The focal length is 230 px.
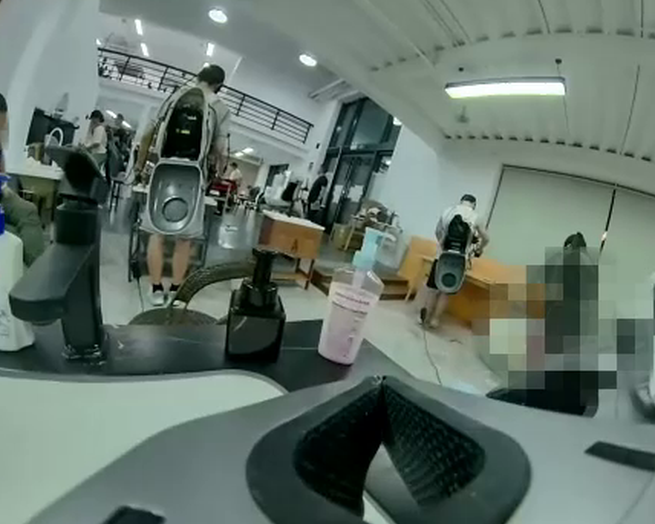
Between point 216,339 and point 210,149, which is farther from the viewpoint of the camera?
point 210,149

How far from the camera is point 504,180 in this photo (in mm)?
2731

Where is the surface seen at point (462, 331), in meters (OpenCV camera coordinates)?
(1.730, 0.927, 2.590)

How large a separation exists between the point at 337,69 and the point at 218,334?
312.1 cm

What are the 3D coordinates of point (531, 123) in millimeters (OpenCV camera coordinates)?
(2492, -1831, 1951)

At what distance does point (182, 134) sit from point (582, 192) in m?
4.238

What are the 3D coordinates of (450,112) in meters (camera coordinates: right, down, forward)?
(1.649, -2.162, 2.629)

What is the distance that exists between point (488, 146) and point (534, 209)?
4.148 ft

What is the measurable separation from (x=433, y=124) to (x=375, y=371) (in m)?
4.105

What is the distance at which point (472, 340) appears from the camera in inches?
88.22

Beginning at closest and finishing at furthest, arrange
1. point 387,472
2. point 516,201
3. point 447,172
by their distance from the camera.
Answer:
point 387,472 → point 516,201 → point 447,172

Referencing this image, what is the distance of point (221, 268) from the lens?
3.405ft

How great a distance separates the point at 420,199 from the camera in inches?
151.86

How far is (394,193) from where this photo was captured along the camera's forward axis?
434.6 centimetres

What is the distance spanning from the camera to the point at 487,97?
6.405 ft

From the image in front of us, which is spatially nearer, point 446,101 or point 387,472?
point 387,472

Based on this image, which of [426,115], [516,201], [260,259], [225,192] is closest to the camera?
[260,259]

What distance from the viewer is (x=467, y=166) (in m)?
3.144

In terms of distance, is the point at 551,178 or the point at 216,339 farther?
the point at 551,178

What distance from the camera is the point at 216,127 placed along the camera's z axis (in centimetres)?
137.4

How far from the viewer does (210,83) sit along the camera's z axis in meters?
1.372

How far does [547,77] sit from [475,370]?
269.9 cm

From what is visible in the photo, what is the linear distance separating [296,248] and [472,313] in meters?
2.437
